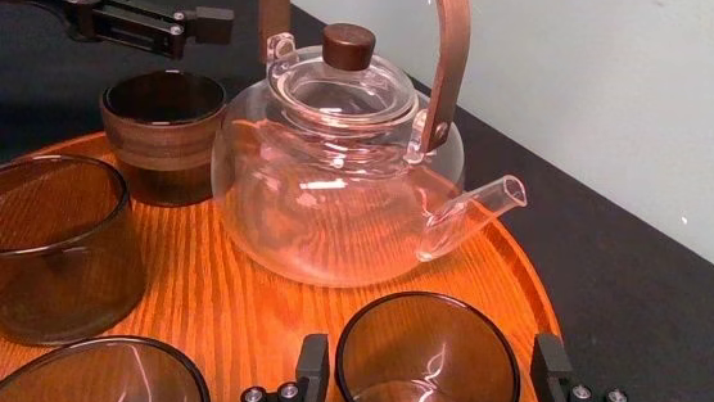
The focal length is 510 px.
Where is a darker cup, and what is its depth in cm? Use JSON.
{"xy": [149, 144], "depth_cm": 27.2}
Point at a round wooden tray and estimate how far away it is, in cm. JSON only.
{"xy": [240, 319], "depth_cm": 24.9}
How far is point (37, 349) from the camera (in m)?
0.219
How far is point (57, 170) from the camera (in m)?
0.238
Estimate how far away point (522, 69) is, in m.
0.433
